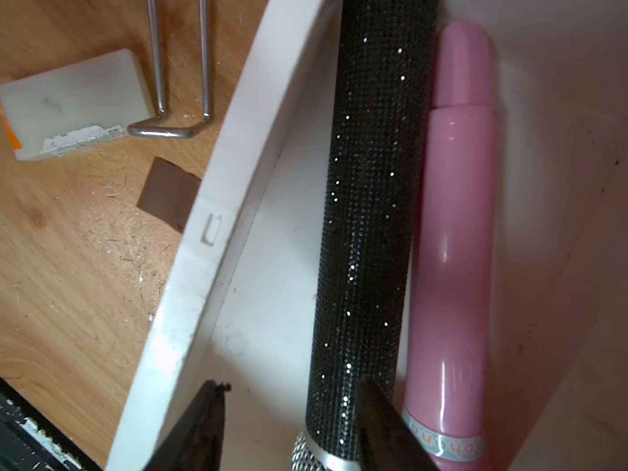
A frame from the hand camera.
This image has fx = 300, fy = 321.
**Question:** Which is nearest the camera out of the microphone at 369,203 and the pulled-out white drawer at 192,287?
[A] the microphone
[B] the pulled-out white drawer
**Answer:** [B] the pulled-out white drawer

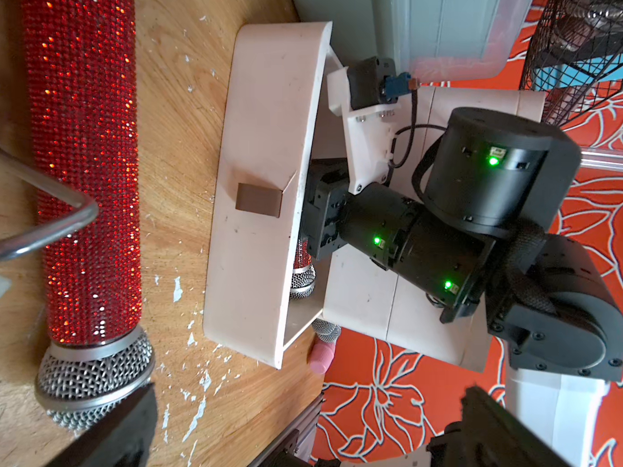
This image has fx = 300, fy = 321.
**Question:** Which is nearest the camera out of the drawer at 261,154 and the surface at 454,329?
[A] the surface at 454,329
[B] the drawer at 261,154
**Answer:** [B] the drawer at 261,154

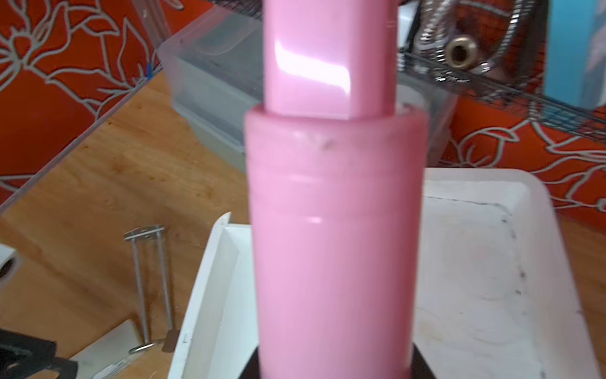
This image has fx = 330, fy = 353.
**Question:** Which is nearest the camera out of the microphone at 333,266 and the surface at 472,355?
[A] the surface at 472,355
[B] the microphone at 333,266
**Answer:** [B] the microphone at 333,266

